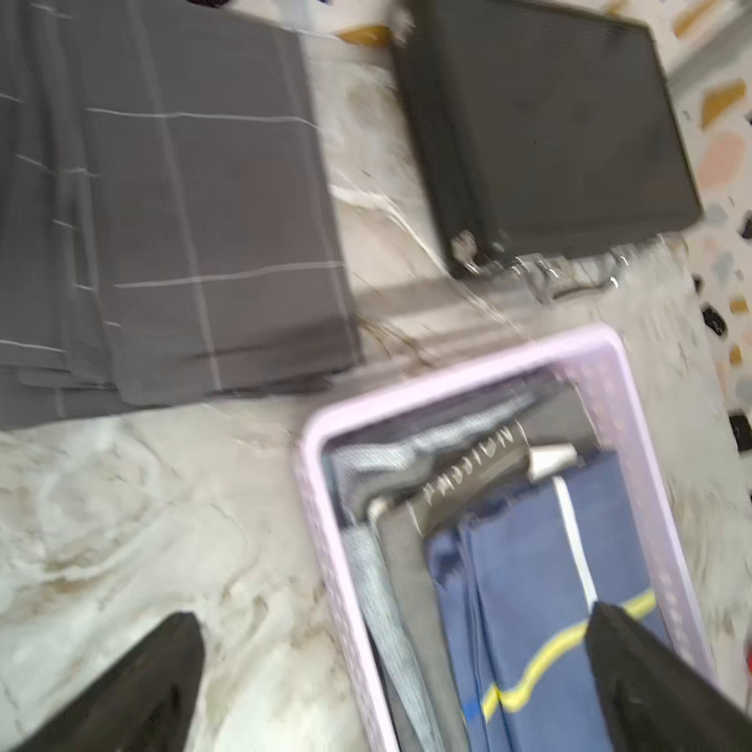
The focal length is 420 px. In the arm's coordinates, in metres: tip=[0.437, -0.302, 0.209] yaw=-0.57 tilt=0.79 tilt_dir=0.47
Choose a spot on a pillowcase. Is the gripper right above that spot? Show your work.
Pillowcase: pixel (215, 239)
Going straight down, the gripper lands at: (256, 524)
Gap right in the picture ≈ -0.037 m
Gap up in the picture ≈ 0.164 m
Picture right, in the arm's axes = (cos(yaw), sin(yaw)) = (cos(-0.57), sin(-0.57)) = (0.842, -0.540)
Picture up, in the arm's axes = (-sin(yaw), cos(yaw)) = (0.540, 0.842)
Move = gap right × picture right + gap up × picture up = -0.037 × (0.842, -0.540) + 0.164 × (0.540, 0.842) = (0.057, 0.158) m
Goal = tip + move = (0.437, -0.302) + (0.057, 0.158) = (0.494, -0.144) m
Distance to move = √(0.057² + 0.158²) = 0.168 m
Lined up (within 0.02 m)? 0.168 ≥ 0.02, so no
